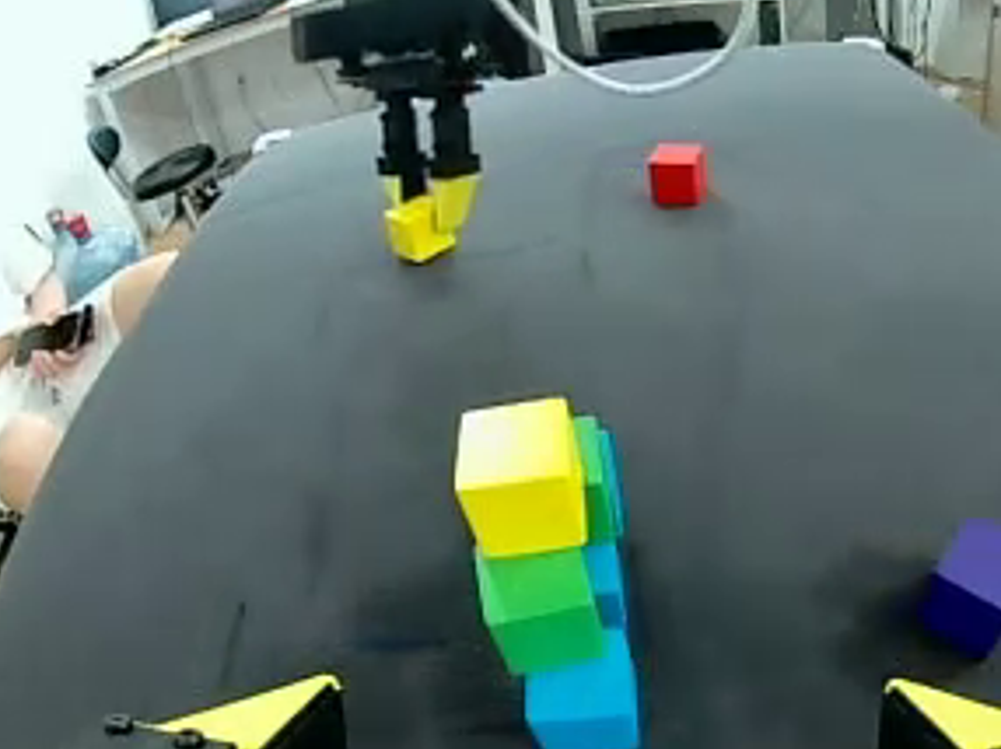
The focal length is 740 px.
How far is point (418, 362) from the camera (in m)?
0.380
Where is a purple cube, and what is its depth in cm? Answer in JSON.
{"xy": [981, 582], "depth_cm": 21.0}
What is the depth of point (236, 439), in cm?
35.7
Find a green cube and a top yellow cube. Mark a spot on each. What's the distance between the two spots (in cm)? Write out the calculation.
Green cube: at (540, 607), depth ≈ 19.4 cm
Top yellow cube: at (516, 449), depth ≈ 19.6 cm
Gap across the image ≈ 4.3 cm
Depth gap = 19.6 - 19.4 = 0.2 cm
Straight-line distance = √(gap across the image² + depth gap²) = √(4.3² + 0.2²) = 4.3 cm
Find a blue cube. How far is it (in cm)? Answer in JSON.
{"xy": [579, 705], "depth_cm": 20.2}
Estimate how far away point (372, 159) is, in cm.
61.8
